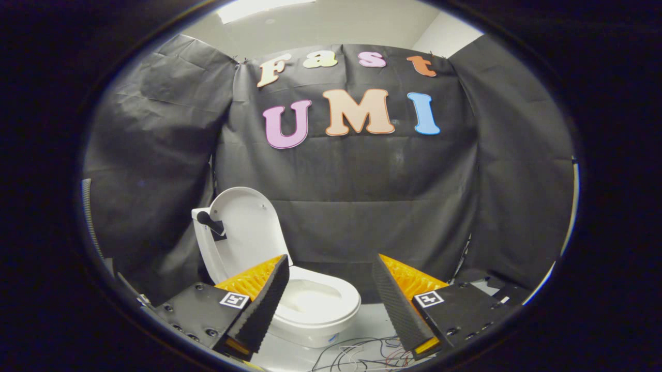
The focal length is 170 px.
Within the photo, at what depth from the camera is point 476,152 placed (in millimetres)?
754

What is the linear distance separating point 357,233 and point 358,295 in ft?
1.425

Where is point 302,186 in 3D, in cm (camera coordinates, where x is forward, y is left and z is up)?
(85.7, 16.5, 3.8)

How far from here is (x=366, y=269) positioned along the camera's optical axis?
0.846 metres

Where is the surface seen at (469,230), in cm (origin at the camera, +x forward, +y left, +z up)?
(78.9, -85.2, -27.4)

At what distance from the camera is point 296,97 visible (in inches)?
31.65

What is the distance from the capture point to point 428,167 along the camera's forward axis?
78.9cm

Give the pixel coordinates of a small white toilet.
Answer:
[315,310]

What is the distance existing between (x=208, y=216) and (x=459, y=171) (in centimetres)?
117.9

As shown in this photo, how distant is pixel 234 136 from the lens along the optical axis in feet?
2.823

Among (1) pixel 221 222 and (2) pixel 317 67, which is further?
(2) pixel 317 67

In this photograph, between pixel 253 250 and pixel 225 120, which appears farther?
pixel 225 120

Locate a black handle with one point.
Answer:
[209,221]

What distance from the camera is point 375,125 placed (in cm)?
76.6

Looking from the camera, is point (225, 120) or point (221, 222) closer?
point (221, 222)

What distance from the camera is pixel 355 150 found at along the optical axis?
0.803 m

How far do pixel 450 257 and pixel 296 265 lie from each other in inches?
37.32

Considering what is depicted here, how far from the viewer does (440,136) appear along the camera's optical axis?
763 mm

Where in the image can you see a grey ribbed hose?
(87, 212)

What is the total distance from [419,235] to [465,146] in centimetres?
67.1
